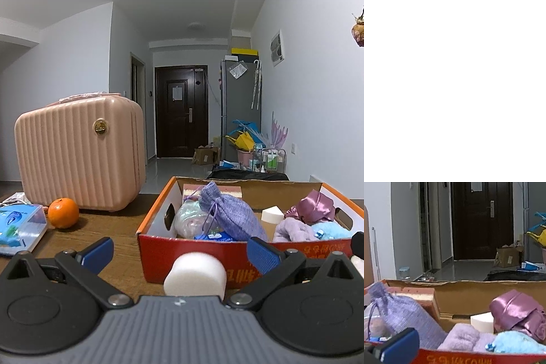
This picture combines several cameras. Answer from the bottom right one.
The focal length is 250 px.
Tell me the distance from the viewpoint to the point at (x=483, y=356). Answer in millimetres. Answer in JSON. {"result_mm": 201}
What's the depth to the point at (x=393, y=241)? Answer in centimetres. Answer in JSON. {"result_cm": 280.6}
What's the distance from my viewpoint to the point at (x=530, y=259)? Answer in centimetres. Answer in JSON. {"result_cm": 292.4}
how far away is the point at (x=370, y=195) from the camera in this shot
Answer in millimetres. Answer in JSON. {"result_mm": 2714}
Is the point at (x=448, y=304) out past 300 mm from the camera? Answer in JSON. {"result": true}
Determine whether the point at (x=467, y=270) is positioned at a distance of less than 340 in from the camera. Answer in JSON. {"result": true}
